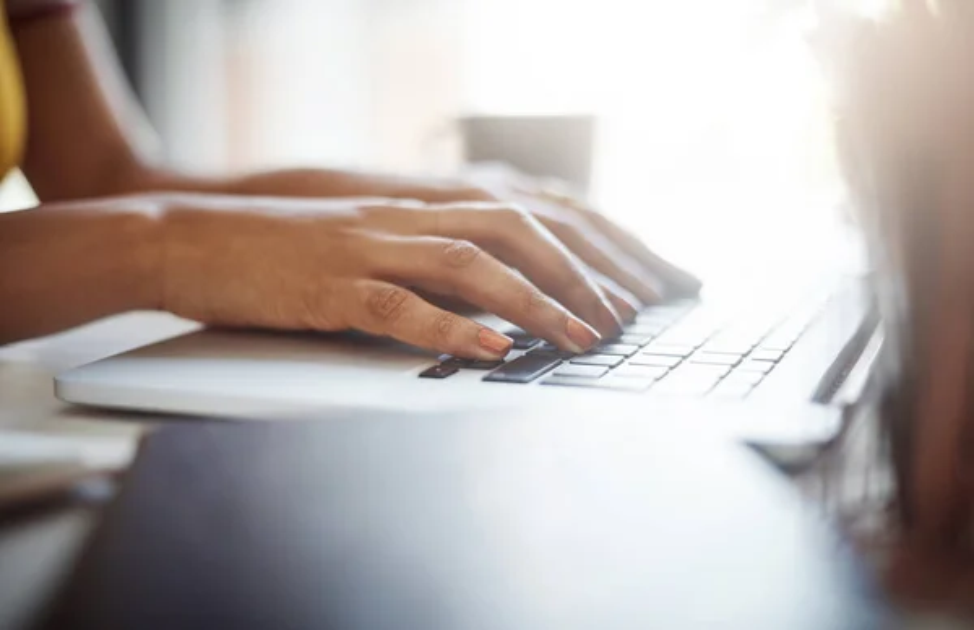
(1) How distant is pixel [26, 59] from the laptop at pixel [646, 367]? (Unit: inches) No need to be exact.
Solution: 20 inches.
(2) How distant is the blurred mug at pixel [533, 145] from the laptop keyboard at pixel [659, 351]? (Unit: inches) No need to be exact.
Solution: 16 inches.
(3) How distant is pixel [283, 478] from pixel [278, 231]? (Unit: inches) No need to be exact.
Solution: 7 inches.
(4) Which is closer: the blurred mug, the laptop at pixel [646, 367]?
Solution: The laptop.
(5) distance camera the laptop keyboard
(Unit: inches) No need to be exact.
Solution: 20 inches.
